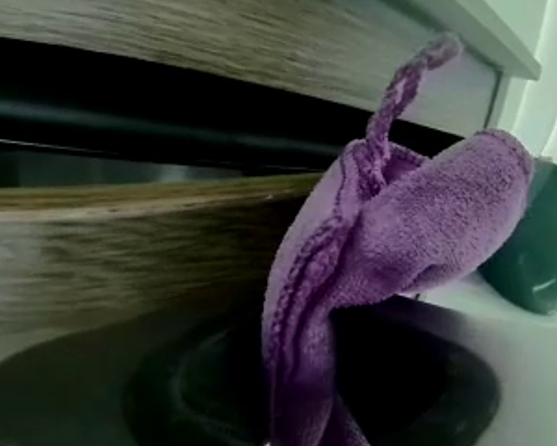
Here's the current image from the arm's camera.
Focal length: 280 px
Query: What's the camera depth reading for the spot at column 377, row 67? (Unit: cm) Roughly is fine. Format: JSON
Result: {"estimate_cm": 11}
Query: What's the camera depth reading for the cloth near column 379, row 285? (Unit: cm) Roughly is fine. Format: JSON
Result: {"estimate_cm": 8}
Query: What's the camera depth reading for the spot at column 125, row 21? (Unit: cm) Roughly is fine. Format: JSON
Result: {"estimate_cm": 6}
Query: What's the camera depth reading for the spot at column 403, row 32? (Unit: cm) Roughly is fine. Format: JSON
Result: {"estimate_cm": 11}
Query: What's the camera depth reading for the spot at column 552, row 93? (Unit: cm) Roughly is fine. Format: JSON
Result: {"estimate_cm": 144}
